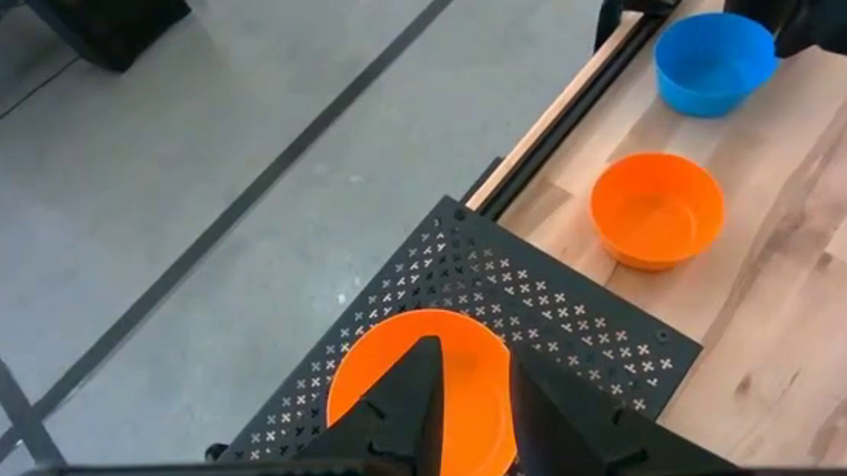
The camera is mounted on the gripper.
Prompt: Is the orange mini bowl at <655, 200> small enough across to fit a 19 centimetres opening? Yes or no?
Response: yes

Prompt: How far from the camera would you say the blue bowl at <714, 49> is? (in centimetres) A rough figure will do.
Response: 56

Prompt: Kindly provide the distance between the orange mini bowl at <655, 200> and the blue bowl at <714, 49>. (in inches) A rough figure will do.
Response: 8

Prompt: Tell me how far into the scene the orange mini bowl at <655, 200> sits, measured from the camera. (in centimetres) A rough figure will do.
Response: 50

